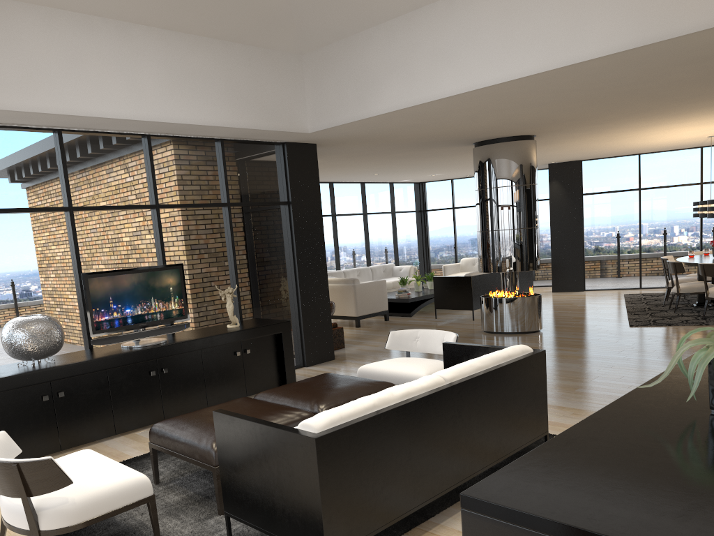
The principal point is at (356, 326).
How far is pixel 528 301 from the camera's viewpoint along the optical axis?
342 inches

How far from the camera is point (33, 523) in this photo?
9.78 feet

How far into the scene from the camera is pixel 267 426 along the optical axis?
2872 mm

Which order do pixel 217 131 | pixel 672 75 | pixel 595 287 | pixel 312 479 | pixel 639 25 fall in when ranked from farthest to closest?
1. pixel 595 287
2. pixel 217 131
3. pixel 672 75
4. pixel 639 25
5. pixel 312 479

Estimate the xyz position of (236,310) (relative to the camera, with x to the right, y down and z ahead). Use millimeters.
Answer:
(-1382, -184, 7031)

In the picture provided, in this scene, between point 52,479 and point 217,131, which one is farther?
point 217,131

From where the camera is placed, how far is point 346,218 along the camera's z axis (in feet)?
44.9

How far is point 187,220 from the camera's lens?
6538mm

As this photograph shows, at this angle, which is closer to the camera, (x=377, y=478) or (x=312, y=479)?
(x=312, y=479)

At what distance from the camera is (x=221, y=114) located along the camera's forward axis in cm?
602

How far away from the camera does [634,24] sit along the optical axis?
4.33m

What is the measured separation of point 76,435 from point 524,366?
3685 mm

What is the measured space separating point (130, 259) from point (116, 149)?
107 centimetres

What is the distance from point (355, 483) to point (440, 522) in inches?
31.6

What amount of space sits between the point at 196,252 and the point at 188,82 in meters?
1.73

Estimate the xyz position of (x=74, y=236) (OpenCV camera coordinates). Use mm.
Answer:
(-2600, -830, 5675)

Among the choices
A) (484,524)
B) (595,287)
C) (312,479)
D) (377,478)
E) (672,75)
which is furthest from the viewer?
(595,287)

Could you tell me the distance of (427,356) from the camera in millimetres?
7745

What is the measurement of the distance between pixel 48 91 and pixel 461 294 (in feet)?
23.3

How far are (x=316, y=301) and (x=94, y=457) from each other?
4.47 meters

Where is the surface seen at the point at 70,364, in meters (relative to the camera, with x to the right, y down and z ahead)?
(-2.32, 0.30, 4.99)

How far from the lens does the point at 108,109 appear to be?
5242mm
